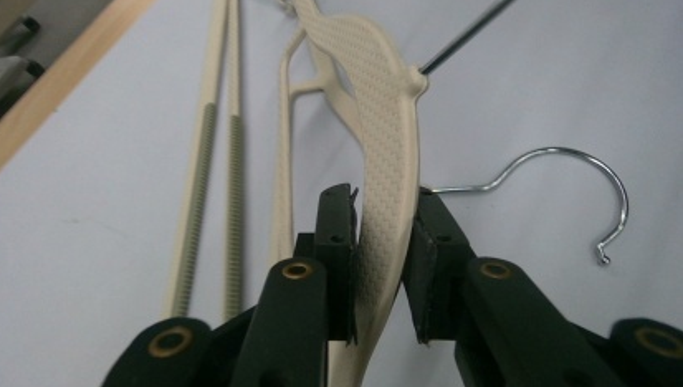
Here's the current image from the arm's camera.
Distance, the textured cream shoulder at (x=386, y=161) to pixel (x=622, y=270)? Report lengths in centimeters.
10.9 cm
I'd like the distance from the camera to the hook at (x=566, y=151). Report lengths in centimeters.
15.4 cm
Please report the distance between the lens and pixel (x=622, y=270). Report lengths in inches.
5.2 in
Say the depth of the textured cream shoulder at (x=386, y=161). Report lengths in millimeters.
89 mm
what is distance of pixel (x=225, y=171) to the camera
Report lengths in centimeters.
20.1 cm
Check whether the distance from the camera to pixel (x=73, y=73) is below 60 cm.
yes
